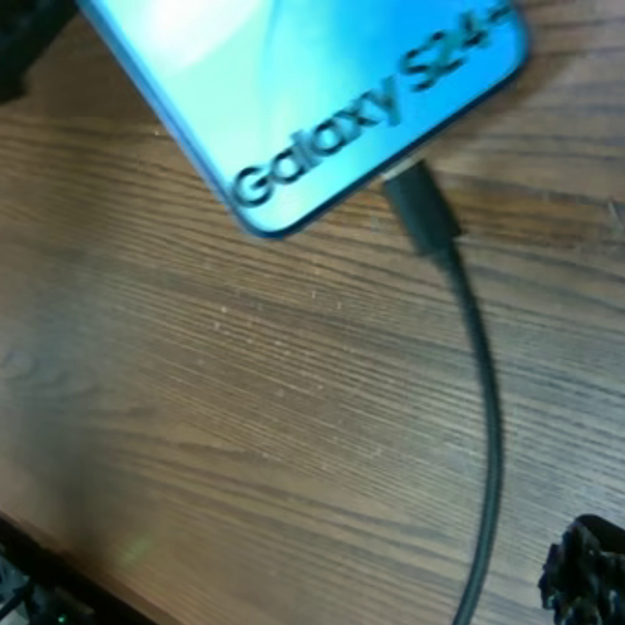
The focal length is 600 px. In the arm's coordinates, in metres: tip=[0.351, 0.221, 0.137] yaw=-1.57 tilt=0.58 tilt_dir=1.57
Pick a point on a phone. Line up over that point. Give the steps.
Phone: pixel (302, 88)
Spot straight below the gripper: (508, 281)
Gap right in the picture ≈ -0.032 m
Gap up in the picture ≈ 0.065 m
Picture right, in the arm's axes = (cos(yaw), sin(yaw)) = (cos(-1.57), sin(-1.57)) = (0.001, -1.000)
Picture up, in the arm's axes = (-sin(yaw), cos(yaw)) = (1.000, 0.001)
Move = gap right * picture right + gap up * picture up = -0.032 * (0.001, -1.000) + 0.065 * (1.000, 0.001) = (0.065, 0.032) m
New position = tip + move = (0.351, 0.221) + (0.065, 0.032) = (0.416, 0.253) m
Distance to move = sqrt(0.065^2 + 0.032^2) = 0.072 m
Lined up to begin with (within 0.02 m)? 0.072 >= 0.02, so no
